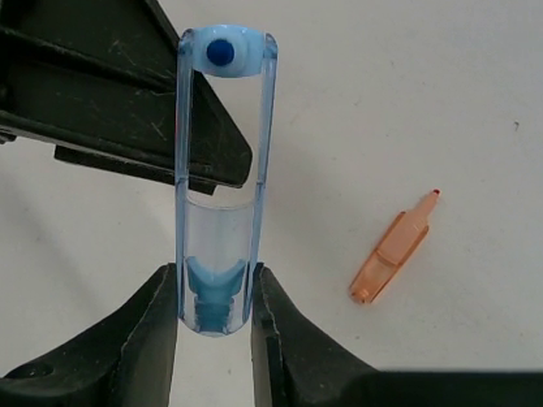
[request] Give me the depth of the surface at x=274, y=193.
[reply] Approx. 44.5 cm
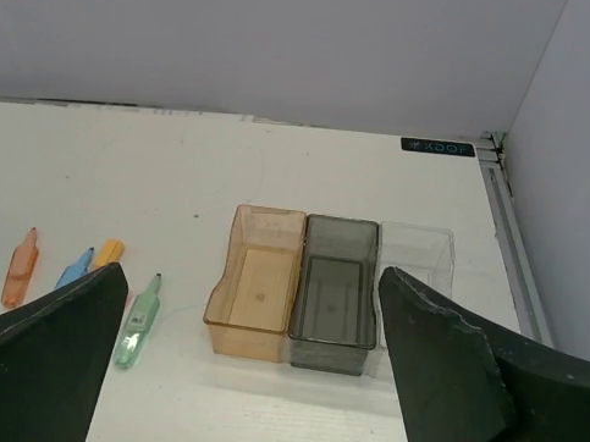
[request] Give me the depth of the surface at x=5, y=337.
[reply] Approx. 8.5 cm
